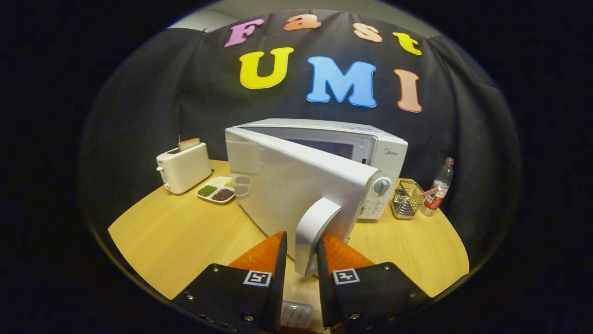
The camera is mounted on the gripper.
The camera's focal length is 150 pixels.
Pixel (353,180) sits 4.2 inches from the camera.
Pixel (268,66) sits 22.7 inches from the camera.
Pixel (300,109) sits 26.1 inches from the camera.
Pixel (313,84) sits 23.7 inches from the camera.
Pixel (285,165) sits 6.2 inches from the camera.
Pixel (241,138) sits 9.0 inches from the camera.
